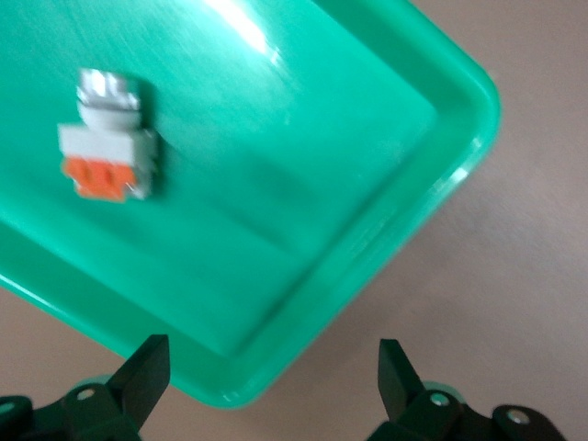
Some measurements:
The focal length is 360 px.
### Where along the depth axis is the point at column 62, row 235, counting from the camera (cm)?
Close to 22.7cm.

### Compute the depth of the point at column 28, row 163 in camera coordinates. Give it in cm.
Somewhere near 21.1cm.

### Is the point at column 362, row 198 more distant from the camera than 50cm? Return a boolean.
false

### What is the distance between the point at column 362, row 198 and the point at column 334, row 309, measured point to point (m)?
Roughly 0.066m in a straight line.

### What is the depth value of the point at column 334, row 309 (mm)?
It's roughly 204mm from the lens.

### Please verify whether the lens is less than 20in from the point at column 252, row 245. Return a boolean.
true

